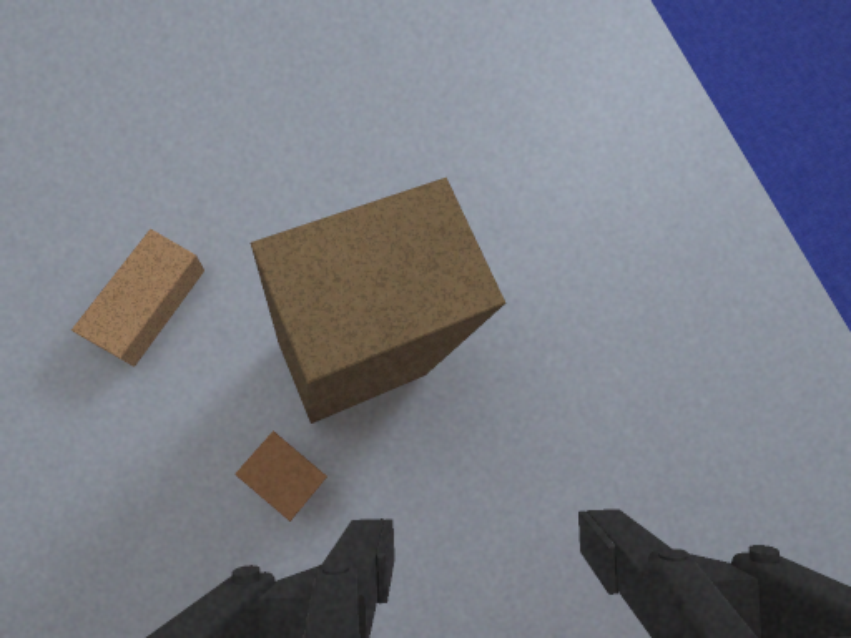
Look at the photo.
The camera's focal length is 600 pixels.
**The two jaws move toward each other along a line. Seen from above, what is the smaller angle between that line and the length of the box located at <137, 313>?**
59°

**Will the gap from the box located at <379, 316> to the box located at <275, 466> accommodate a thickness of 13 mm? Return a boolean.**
True

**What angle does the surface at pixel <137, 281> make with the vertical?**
90°

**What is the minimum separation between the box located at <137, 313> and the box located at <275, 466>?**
115 mm

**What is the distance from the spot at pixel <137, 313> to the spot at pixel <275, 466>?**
152 mm

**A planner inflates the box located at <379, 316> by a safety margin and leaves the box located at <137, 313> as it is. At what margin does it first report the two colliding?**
79 mm

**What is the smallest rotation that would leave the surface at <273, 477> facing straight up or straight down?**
0°

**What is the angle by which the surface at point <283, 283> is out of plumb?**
90°

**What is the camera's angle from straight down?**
17°

